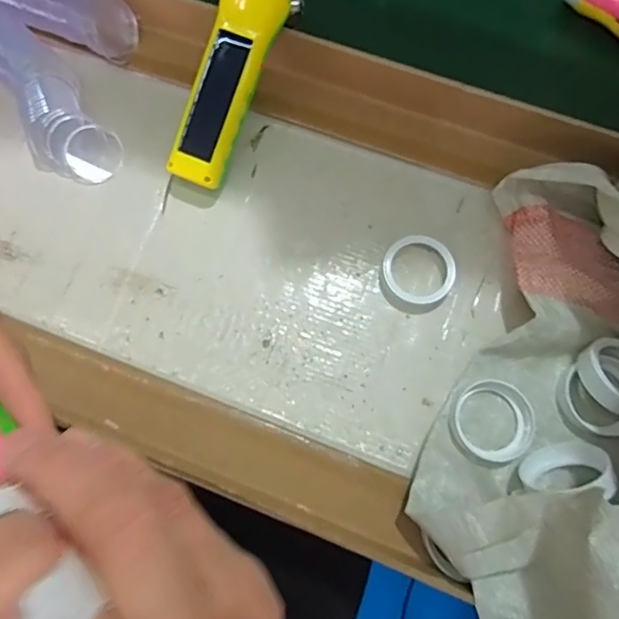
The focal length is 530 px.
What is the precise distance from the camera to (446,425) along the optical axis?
38.6 centimetres

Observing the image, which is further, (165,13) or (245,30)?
(165,13)

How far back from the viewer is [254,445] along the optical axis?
1.255 feet

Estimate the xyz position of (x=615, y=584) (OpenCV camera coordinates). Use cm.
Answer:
(13.4, 12.0, 25.2)

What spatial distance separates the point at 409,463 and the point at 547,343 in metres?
0.128

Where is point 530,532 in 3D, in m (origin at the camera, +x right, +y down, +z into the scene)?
(0.124, 0.125, 0.318)

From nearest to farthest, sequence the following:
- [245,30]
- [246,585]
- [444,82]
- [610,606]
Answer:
[246,585] → [610,606] → [245,30] → [444,82]

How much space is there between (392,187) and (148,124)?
0.683ft

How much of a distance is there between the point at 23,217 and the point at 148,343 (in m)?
0.149

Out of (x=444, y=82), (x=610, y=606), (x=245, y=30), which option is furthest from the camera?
(x=444, y=82)

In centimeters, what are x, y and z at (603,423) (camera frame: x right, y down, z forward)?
(20.4, 7.9, 39.3)

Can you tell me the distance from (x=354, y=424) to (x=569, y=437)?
0.478 feet

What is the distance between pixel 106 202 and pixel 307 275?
0.175 meters

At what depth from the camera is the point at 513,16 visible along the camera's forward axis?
511 mm

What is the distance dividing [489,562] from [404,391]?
4.66 inches

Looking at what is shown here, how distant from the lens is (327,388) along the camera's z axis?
0.393 meters

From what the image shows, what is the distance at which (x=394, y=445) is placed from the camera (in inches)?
15.04

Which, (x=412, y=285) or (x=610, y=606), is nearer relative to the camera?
(x=610, y=606)

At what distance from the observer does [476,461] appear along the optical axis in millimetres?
381

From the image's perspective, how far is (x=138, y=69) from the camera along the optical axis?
0.447 meters

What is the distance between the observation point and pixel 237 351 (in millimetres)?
396

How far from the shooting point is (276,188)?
16.83 inches
